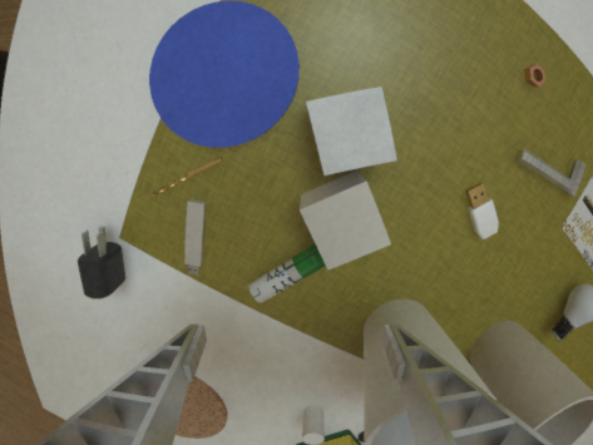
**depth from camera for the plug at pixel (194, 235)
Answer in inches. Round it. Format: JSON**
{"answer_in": 7}

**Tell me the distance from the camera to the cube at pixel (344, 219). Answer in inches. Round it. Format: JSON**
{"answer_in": 6}

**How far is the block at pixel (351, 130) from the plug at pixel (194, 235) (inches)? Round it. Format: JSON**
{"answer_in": 4}

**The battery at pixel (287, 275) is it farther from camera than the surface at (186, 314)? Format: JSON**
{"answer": false}

